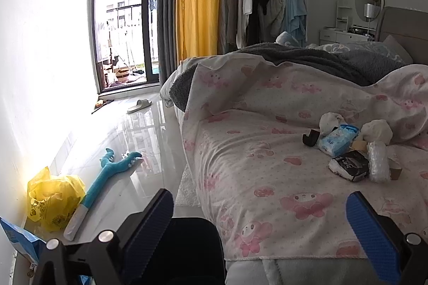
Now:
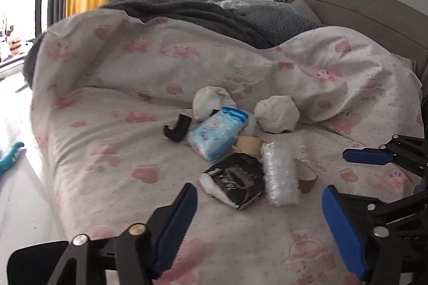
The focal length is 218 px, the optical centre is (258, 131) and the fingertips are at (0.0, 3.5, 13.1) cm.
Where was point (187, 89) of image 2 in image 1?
[313, 114]
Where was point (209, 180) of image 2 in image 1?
[335, 163]
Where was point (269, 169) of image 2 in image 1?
[371, 157]
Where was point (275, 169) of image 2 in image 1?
[375, 157]
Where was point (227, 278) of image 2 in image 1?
[343, 216]
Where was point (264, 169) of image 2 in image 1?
[368, 158]
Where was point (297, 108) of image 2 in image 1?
[391, 129]
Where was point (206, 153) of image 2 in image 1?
[332, 151]
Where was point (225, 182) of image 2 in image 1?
[345, 164]
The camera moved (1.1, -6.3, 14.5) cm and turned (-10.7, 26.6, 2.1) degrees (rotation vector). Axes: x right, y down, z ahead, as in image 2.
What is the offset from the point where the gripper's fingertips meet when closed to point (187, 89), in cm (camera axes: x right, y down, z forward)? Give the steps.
Match in image 1: (313, 114)
Lens distortion: too large to triangulate
Depth by eye ~ 34.5 cm
Right of the camera ~ -11.9 cm
Down from the camera ~ -7.0 cm
Offset = (right, down, depth) - fingertips = (-11.9, -7.0, 34.5) - (0.0, 3.5, 13.1) = (-11.9, -10.5, 21.4) cm
Would the fingertips close on that exact spot? no
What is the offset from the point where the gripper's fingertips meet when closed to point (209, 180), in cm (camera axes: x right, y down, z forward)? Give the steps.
Match in image 1: (335, 163)
Lens distortion: small
Corrected for the turn = (335, 163) rotated by (10.7, -26.6, -2.1) degrees = (231, 120)
Parallax in y = 120 - 180 = -60 px
Pixels from centre = 120 - 131 = -11 px
Depth = (focal length * move down - pixels from centre * move ahead) / parallax = (218 * (-6.3) - (-11) * 14.5) / (-60) = (-1373.4 - (-159.5)) / (-60) = -1213.9 / (-60) = 20.2 cm
Right of the camera ~ -4.7 cm
Down from the camera ~ 4.8 cm
Offset = (right, down, depth) - fingertips = (-4.7, 4.8, 20.2) - (0.0, 3.5, 13.1) = (-4.7, 1.3, 7.1) cm
Would the fingertips close on that exact spot? no
